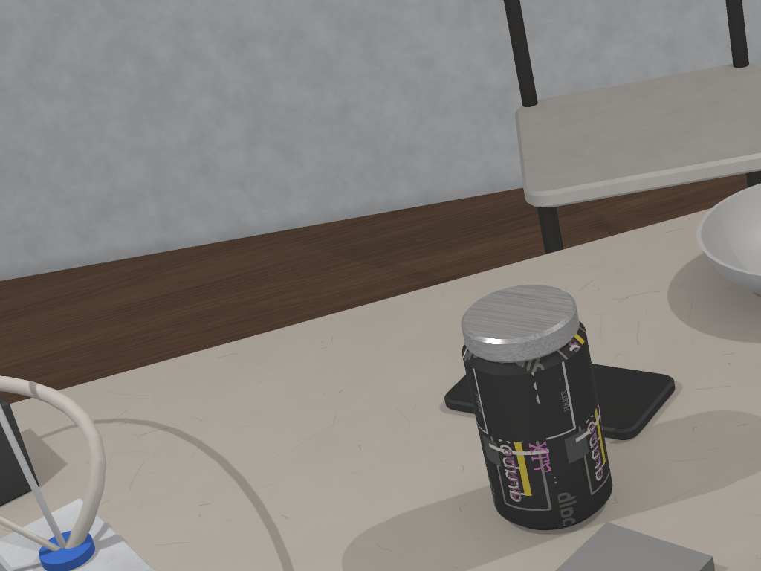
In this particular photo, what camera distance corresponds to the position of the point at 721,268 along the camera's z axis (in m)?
1.078

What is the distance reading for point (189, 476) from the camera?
1.054 m

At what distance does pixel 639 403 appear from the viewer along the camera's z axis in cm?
100.3

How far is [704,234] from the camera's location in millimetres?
1127

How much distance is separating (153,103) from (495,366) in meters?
2.864

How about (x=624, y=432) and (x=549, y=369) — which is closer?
(x=549, y=369)

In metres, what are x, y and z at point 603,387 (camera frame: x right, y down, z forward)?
(0.144, 0.066, 1.028)

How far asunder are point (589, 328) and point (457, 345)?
9.5cm

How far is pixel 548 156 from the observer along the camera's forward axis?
8.708ft

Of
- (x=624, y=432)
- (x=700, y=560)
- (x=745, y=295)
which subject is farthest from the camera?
(x=745, y=295)

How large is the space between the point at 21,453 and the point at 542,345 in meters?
0.285

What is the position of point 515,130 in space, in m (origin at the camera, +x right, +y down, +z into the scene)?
(0.308, -0.354, 3.638)

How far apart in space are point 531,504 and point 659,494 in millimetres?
80

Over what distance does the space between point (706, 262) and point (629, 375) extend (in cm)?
17.1

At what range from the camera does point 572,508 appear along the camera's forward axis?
2.971 ft

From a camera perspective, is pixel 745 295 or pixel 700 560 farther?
pixel 745 295

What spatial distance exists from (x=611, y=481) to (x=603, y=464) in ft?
0.081

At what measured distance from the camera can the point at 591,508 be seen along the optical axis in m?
0.912

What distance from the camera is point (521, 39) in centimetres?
281.6

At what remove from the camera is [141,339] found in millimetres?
3416

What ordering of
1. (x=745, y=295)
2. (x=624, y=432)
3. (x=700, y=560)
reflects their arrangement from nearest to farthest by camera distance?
(x=700, y=560)
(x=624, y=432)
(x=745, y=295)

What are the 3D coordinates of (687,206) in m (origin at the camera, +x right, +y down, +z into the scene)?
(0.663, -0.171, 3.433)

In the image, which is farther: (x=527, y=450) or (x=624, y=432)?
(x=624, y=432)
